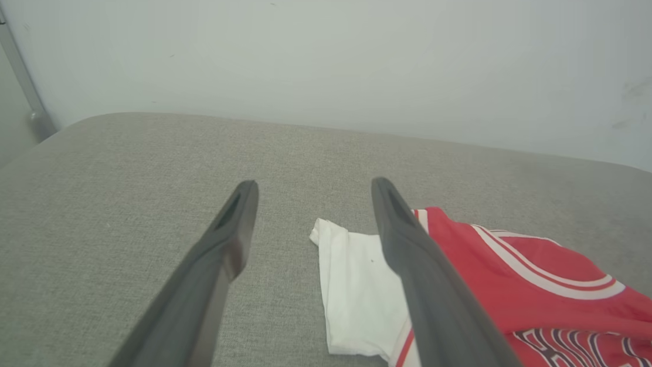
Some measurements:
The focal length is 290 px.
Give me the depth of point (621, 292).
24.3 cm

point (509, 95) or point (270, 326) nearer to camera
point (270, 326)

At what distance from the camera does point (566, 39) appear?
55.0 cm

